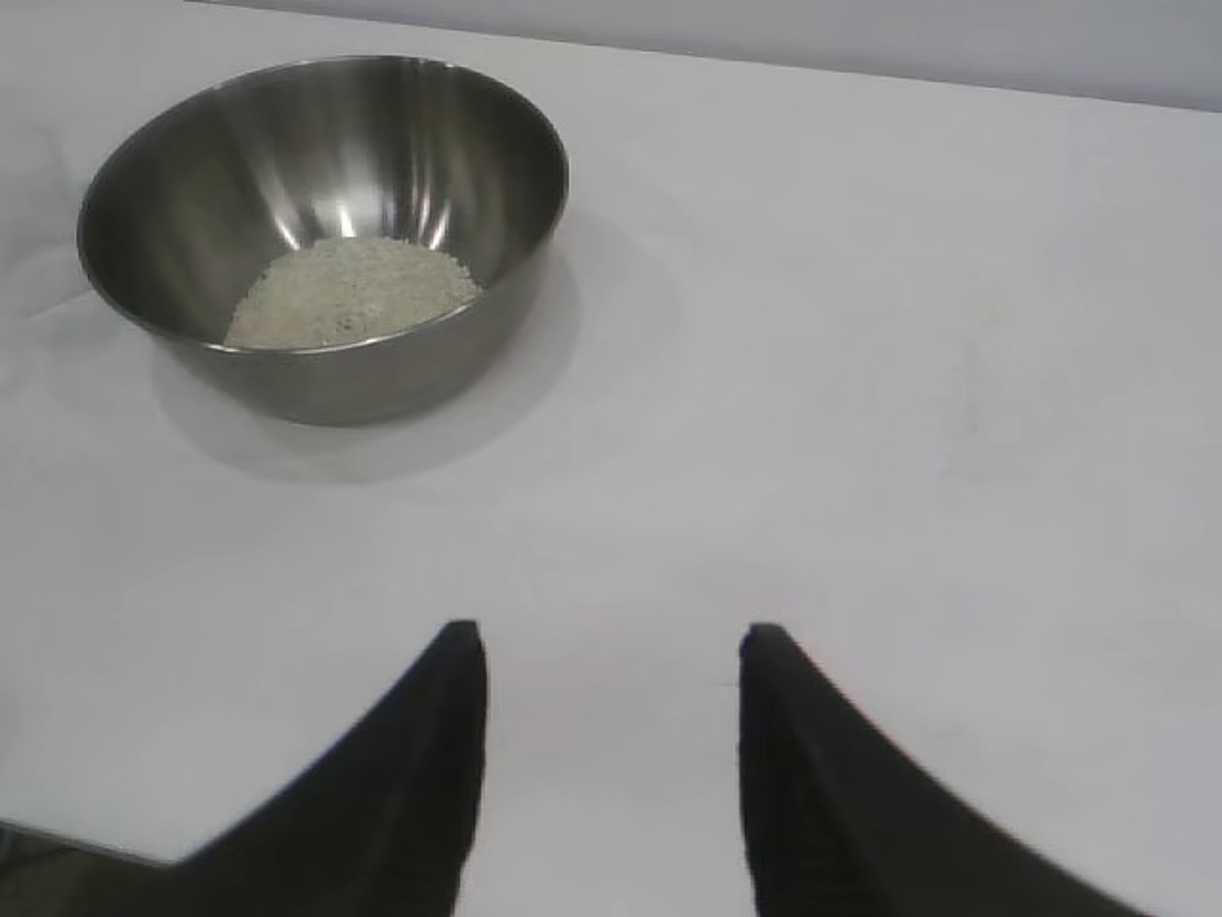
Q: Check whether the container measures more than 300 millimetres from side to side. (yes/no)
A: no
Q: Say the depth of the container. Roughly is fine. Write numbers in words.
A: four hundred seventy-three millimetres
